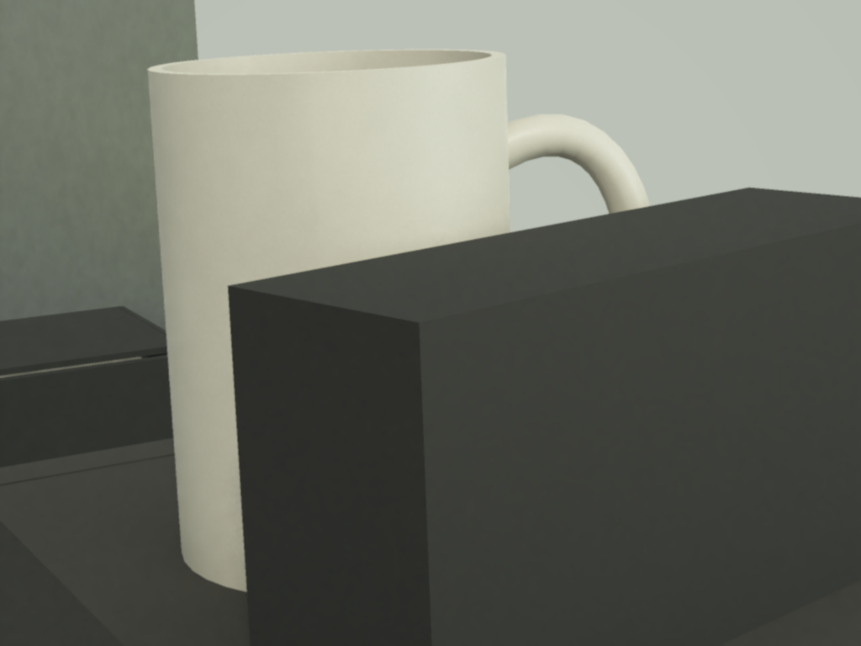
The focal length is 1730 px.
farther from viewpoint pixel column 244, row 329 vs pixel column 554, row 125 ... pixel column 554, row 125
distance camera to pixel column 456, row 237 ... 37.5cm
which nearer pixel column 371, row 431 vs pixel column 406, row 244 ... pixel column 371, row 431
